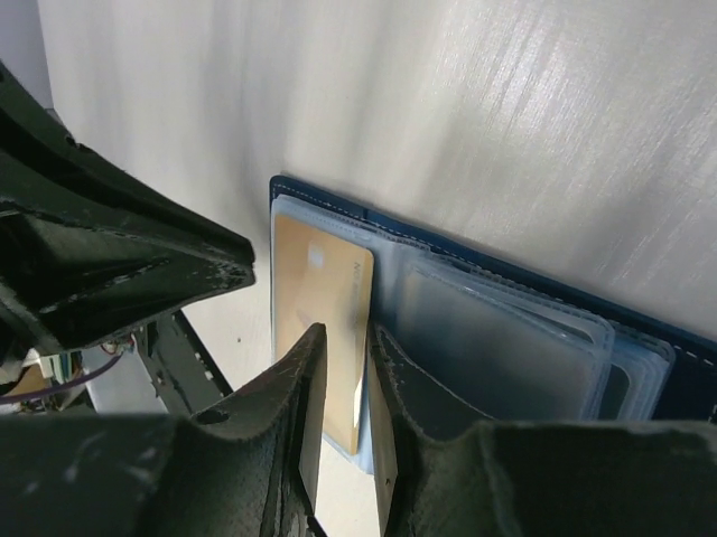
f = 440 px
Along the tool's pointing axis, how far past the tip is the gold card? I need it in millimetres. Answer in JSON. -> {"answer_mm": 23}
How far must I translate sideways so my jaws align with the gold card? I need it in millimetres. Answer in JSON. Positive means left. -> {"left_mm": 9}
